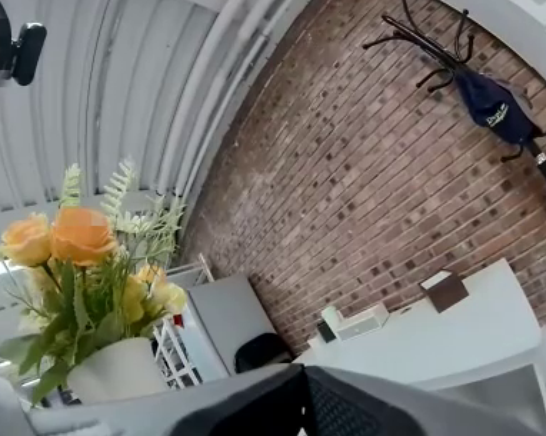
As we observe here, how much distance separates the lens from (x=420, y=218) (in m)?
0.894

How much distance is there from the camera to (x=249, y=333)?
1495mm

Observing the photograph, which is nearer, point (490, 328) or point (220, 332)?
point (490, 328)

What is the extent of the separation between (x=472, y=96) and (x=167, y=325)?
2.455 metres

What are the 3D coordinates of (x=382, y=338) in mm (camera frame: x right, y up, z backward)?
(461, -495, -742)

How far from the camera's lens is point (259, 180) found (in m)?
1.733

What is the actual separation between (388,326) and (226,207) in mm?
1734

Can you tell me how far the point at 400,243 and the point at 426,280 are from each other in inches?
9.38

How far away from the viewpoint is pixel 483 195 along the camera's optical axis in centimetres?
68.5

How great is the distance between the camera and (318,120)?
1293 millimetres

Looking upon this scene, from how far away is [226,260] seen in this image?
7.326 feet

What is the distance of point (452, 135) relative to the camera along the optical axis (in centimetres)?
77.1

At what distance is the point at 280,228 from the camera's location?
1598 mm

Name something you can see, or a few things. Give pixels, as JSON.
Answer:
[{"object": "flowers", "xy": [75, 265]}]

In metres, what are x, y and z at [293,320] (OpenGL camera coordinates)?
(0.156, -0.815, -1.577)

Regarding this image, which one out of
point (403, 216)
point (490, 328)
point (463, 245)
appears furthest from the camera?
point (403, 216)

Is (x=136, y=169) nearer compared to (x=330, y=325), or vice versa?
(x=330, y=325)

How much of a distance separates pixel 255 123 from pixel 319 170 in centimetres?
74.8
